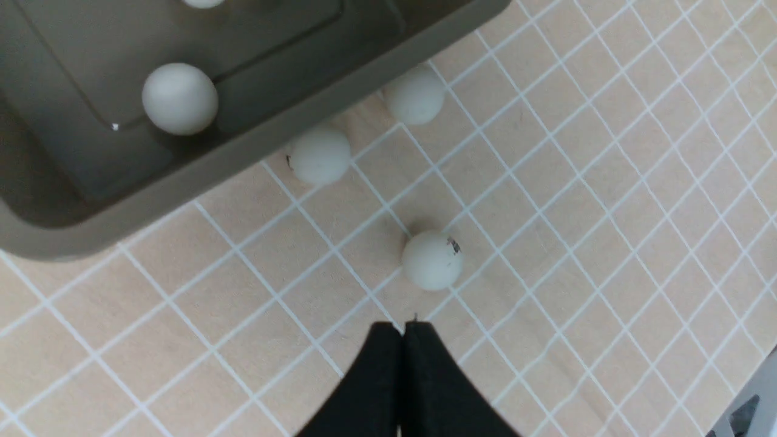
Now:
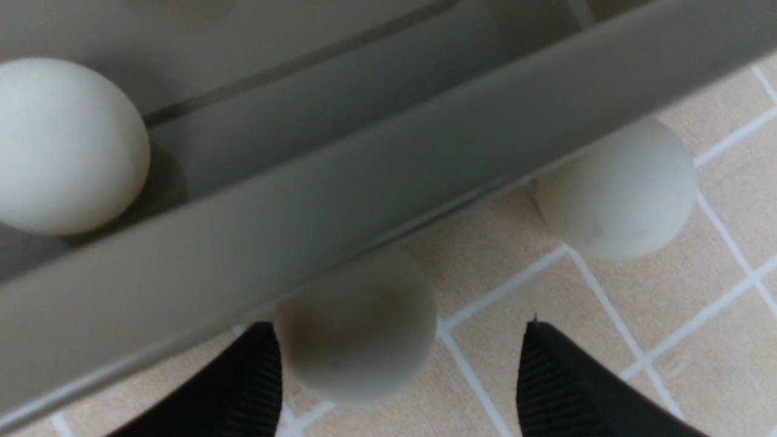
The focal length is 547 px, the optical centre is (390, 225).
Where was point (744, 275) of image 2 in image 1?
[475, 129]
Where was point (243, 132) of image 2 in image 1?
[253, 82]
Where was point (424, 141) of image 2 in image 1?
[346, 87]
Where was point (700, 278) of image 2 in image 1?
[456, 131]
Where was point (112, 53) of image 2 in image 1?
[188, 50]
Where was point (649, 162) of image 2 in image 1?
[423, 83]
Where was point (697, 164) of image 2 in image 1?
[453, 81]
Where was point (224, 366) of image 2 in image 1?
on the gripper
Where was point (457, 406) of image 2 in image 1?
[360, 191]
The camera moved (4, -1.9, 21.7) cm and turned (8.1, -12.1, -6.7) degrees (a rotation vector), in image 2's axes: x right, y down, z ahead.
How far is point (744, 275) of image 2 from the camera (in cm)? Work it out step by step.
Match in image 1: (475, 129)
Lens distortion: small
With the camera's turn undone = (475, 129) rotated by (-8.1, 12.1, 6.7) degrees = (604, 222)
Disparity in x = 604 - 744 = -140 px
Pixels from centre = 604 - 390 = 214 px
Depth = (focal length * move right - pixels from centre * move ahead) / disparity = (547 * 4 - 214 * 21.7) / (-140) = (2188 - 4643.8) / (-140) = -2455.8 / (-140) = 17.5 cm
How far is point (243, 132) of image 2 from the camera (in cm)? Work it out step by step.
Match in image 1: (253, 82)
Lens distortion: small
With the camera's turn undone = (253, 82) rotated by (-8.1, 12.1, 6.7) degrees = (385, 157)
Disparity in x = 385 - 243 = 142 px
Pixels from centre = 385 - 390 = -5 px
Depth = (focal length * move right - pixels from centre * move ahead) / disparity = (547 * 4 - (-5) * 21.7) / 142 = (2188 - (-108.5)) / 142 = 2296.5 / 142 = 16.2 cm
